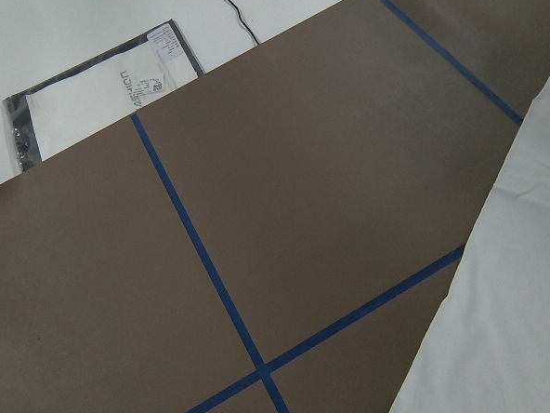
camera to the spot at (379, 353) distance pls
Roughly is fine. Around 43 cm
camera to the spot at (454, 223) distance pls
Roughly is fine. Around 47 cm
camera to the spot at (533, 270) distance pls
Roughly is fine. Around 44 cm
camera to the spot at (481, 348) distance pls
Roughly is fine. Around 41 cm
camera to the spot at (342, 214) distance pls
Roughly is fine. Around 50 cm
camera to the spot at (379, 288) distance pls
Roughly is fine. Around 45 cm
